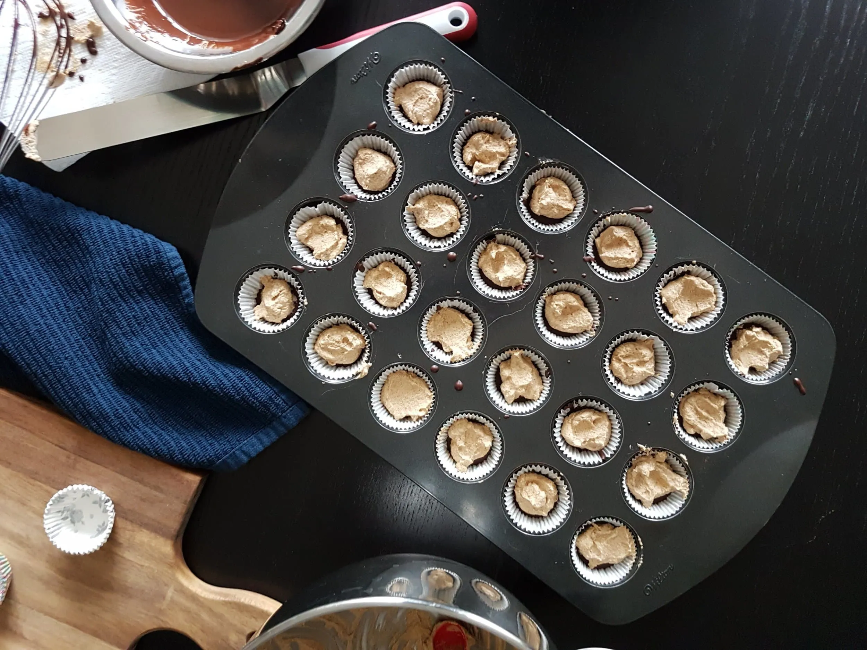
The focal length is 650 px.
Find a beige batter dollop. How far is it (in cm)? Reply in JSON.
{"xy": [605, 544], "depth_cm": 43.8}
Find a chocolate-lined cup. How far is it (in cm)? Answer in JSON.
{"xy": [701, 317], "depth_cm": 44.0}
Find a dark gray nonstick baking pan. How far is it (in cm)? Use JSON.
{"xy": [512, 322], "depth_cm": 43.7}
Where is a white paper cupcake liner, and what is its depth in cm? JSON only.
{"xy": [730, 418], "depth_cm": 44.3}
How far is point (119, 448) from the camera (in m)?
0.45
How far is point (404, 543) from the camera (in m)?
0.47
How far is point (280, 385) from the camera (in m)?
0.45
